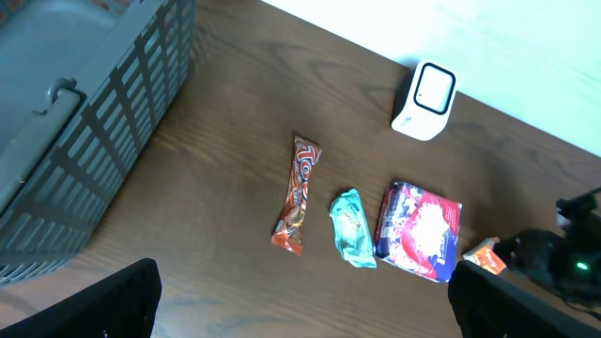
the snack packet at pixel (x=351, y=228) overall length - 11 cm
grip width for the snack packet at pixel (x=351, y=228) - 5 cm
est. distance the snack packet at pixel (x=351, y=228) to the orange printed packet at pixel (x=286, y=238) - 10 cm
